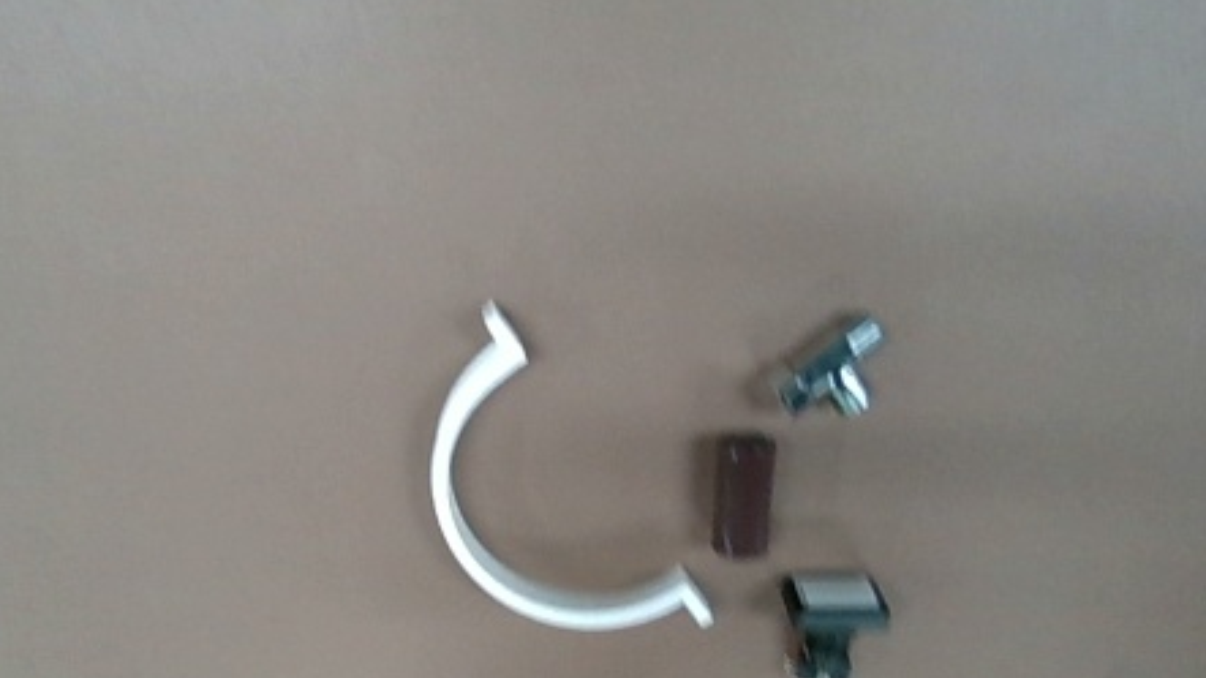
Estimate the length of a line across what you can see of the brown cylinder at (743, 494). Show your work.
True span ≈ 6.3 cm
Edge pixels: (739, 557), (747, 435)
Span in the image = √((747 − 739)² + (557 − 435)²) = 122 px
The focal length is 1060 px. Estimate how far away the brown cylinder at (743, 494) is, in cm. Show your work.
Depth = focal length × true span / span in the image = 1060 × 6.3 / 122 = 54.7 cm
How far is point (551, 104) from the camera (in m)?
0.489
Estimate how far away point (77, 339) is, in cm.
52.7
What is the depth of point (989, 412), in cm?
54.3
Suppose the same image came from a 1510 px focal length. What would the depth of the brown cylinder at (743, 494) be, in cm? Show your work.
Depth = focal length × true span / span in the image = 1510 × 6.3 / 122 = 78.0 cm
